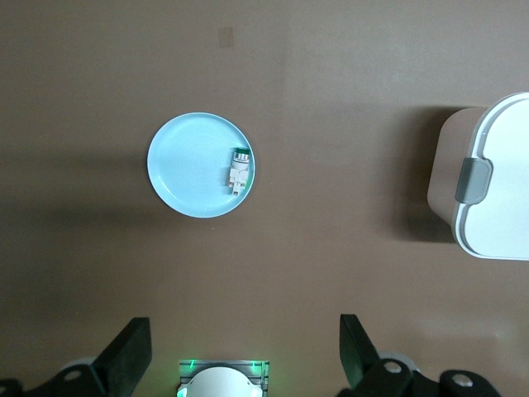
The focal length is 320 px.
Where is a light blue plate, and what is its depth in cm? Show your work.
Position in the image: (190, 156)
Edges: (186, 214), (215, 115)
Apparent size = √((215 - 186)² + (214 - 115)²) = 103 px
Real size ≈ 18.3 cm
Distance from the camera = focal length · real size / apparent size = 320 · 18.3 / 103 = 56.9 cm
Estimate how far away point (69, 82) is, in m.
0.521
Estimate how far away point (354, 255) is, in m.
0.637
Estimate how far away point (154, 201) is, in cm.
58.7
